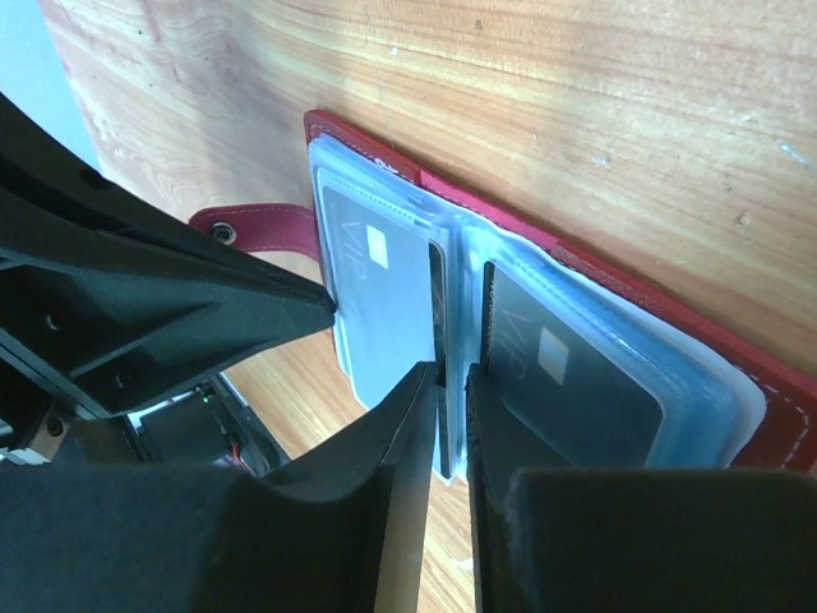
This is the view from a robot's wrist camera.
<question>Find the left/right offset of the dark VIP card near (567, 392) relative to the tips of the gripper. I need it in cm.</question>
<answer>right: 2.7 cm</answer>
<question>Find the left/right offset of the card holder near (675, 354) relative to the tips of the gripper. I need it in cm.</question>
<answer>right: 4.3 cm</answer>
